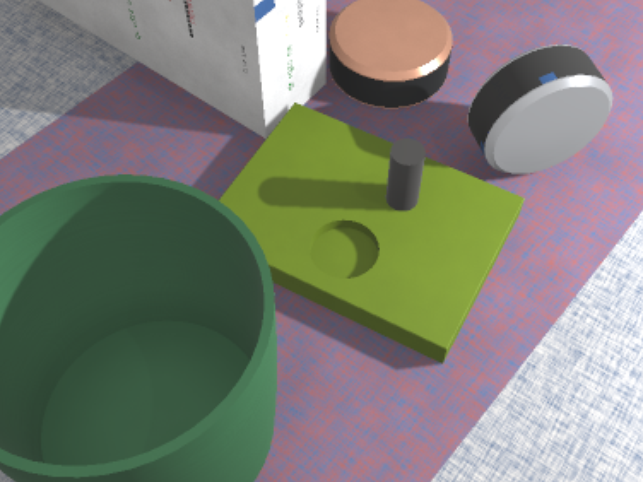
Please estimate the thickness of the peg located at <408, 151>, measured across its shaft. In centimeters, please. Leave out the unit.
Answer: 2
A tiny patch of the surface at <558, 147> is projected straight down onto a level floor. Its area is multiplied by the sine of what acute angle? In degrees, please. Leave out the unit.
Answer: 0
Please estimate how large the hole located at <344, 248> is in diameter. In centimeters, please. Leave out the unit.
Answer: 4
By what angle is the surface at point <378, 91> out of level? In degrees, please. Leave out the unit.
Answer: 90
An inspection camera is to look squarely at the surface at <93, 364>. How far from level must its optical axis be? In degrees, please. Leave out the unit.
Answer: 90
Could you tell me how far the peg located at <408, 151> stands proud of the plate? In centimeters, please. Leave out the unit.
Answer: 4
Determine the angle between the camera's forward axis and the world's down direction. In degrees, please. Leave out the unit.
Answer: 34
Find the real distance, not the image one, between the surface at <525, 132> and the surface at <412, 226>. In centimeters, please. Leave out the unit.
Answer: 9
